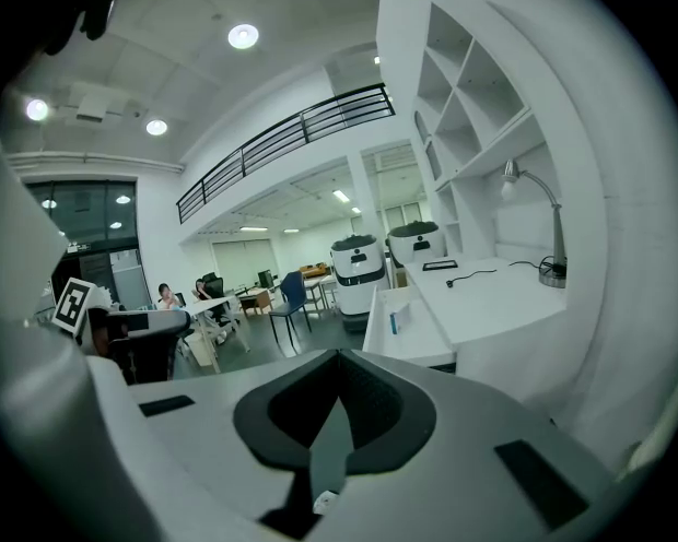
* **which farther the open drawer at 418,343 vs the surface at 203,185:** the surface at 203,185
* **distance camera to the surface at 413,351:** 0.48 metres
* **the surface at 372,160 observed depth:** 2.71 metres
